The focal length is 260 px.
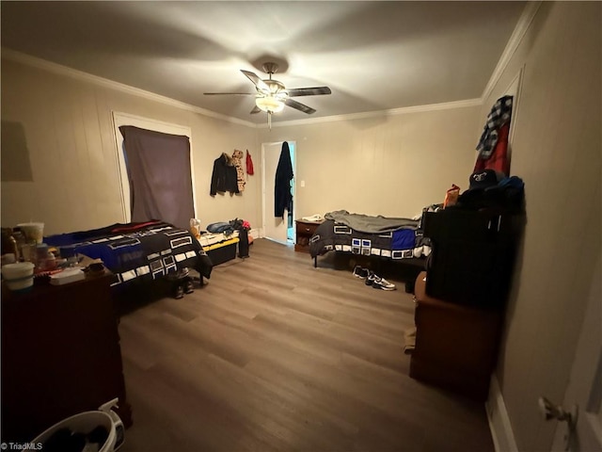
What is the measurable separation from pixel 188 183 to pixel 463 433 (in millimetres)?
4196

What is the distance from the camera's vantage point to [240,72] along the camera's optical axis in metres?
2.72

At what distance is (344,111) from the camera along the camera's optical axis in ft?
14.0

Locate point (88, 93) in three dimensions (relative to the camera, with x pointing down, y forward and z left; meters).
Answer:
(-1.50, 2.93, 2.41)

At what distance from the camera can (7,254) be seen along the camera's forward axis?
1.17 meters

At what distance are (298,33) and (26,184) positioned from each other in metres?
3.00

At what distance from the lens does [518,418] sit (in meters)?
1.16

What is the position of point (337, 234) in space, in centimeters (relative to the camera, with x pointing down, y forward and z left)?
(11, 369, -52)

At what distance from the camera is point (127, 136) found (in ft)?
10.7

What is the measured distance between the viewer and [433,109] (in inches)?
151

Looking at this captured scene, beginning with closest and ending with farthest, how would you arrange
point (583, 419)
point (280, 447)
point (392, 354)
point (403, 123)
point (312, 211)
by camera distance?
point (583, 419) → point (280, 447) → point (392, 354) → point (403, 123) → point (312, 211)

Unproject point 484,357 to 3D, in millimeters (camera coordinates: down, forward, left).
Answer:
(813, 1594, -1139)

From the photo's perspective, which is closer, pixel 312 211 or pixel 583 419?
pixel 583 419

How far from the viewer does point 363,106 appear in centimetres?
396

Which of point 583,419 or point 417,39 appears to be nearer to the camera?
point 583,419

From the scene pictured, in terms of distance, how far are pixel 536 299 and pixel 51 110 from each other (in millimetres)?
4249

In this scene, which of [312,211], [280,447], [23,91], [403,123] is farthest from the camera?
[312,211]

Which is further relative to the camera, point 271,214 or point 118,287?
point 271,214

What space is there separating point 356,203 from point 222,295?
2.85 metres

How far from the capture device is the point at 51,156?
8.93 feet

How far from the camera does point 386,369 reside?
6.14ft

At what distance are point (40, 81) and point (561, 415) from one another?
13.8 feet

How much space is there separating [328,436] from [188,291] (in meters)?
2.21
